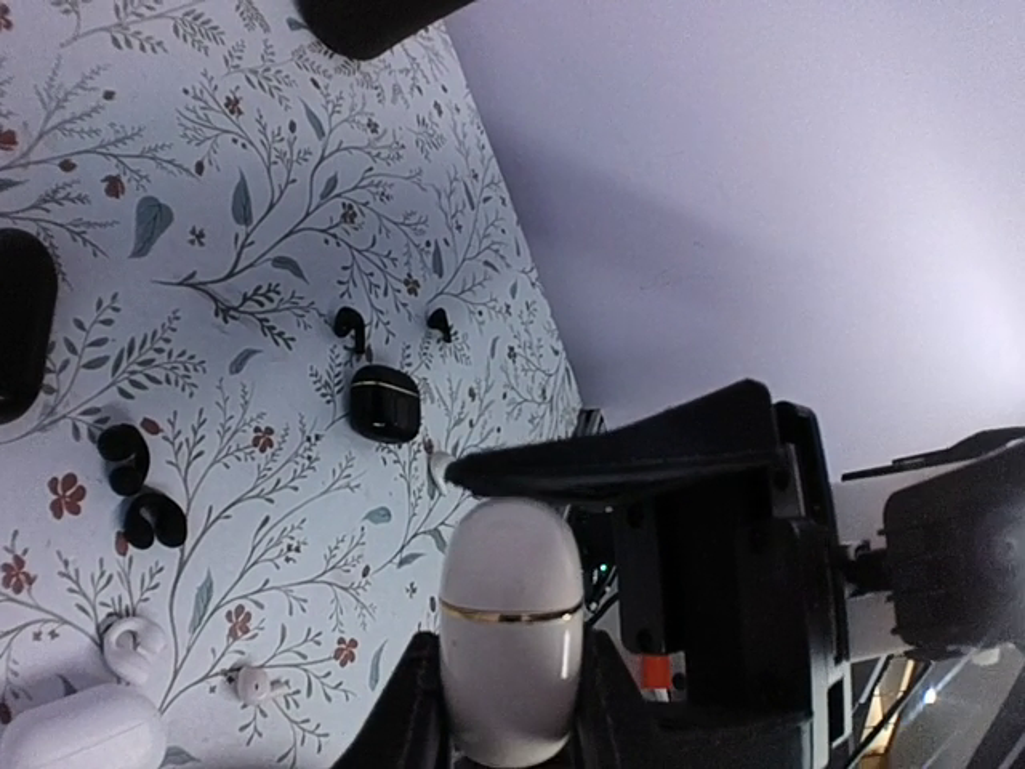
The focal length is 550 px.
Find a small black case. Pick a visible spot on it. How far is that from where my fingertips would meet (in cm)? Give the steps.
Where the fingertips would meet: pixel (509, 653), depth: about 9.4 cm
Small black case: pixel (381, 393), depth: about 30.4 cm
Forward = object depth - fingertip depth = 30.4 - 9.4 = 21.0 cm
Right of the fingertips: about -7.1 cm
Down from the fingertips: about -4.3 cm
Distance = sqrt(forward^2 + right^2 + down^2) = sqrt(21.0^2 + (-7.1)^2 + (-4.3)^2) = 22.6 cm
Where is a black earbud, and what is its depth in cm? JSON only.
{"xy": [122, 447], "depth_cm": 16.8}
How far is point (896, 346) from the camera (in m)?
0.57
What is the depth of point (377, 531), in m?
0.31
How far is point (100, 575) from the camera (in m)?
0.15
